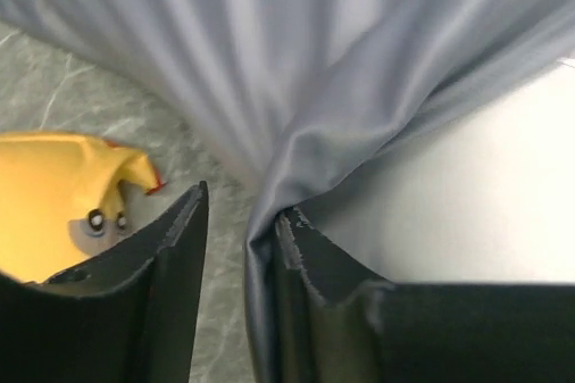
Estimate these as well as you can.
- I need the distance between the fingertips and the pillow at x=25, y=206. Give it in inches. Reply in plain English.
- The fingertips are 9 inches from the pillow at x=25, y=206.
